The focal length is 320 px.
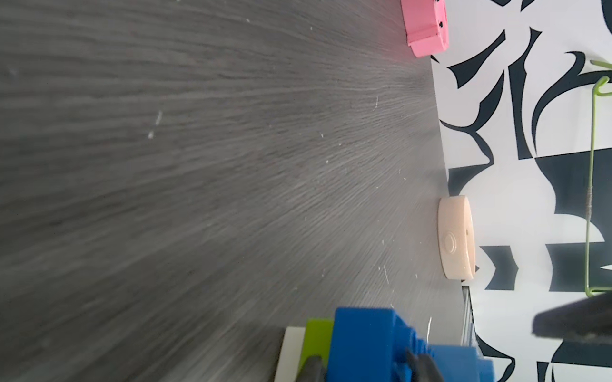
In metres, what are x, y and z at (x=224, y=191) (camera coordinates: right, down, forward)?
(-0.027, 0.000, 0.120)

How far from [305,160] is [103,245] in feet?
0.315

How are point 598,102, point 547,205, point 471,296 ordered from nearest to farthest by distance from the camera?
point 598,102 → point 547,205 → point 471,296

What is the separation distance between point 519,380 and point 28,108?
881 millimetres

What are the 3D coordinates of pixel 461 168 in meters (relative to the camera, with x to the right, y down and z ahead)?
(0.319, -0.044, 0.606)

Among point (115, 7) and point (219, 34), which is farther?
point (219, 34)

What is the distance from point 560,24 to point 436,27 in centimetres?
29.3

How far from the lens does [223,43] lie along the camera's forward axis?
0.127 meters

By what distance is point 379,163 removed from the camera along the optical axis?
261mm

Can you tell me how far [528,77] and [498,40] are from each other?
0.267 feet

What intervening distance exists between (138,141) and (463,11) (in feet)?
2.072

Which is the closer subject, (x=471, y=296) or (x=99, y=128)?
(x=99, y=128)

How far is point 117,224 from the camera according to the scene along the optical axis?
0.090 metres

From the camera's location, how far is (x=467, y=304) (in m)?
0.630

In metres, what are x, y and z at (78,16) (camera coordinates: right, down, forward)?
(-0.053, -0.039, 0.088)

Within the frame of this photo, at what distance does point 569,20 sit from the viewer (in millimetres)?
461

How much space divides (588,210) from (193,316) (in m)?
0.670

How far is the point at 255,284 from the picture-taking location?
128mm

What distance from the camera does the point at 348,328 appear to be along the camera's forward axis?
85 mm

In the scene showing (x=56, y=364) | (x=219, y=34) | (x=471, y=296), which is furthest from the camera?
(x=471, y=296)

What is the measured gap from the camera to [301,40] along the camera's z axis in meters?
0.175

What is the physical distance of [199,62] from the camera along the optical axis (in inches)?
4.59

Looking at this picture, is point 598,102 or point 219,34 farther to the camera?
point 598,102
